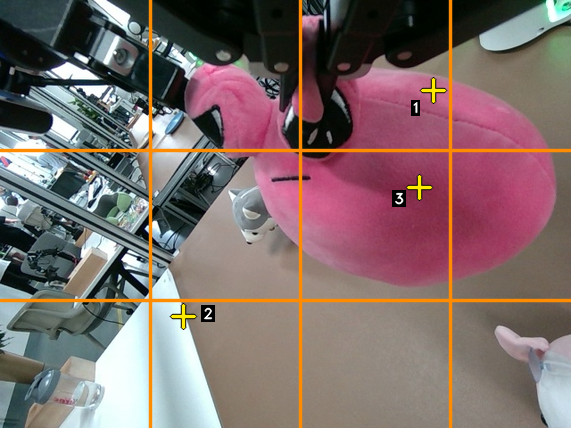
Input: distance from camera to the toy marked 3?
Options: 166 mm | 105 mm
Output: 166 mm
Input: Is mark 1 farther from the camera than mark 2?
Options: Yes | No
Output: No
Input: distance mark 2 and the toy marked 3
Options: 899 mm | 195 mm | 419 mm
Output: 899 mm
